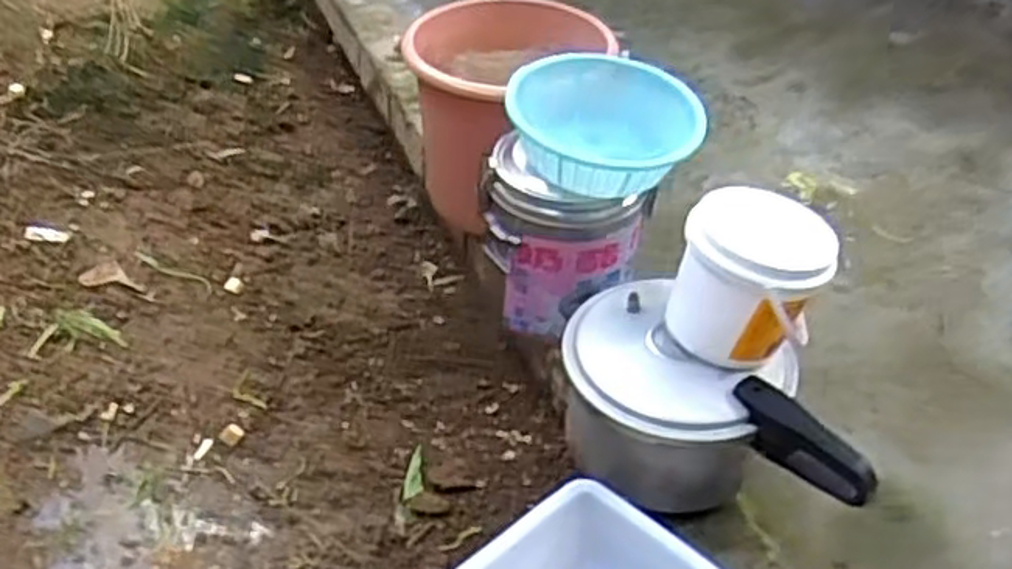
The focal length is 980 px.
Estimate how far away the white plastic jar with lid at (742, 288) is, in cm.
119.0
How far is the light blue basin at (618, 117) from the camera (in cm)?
139.8
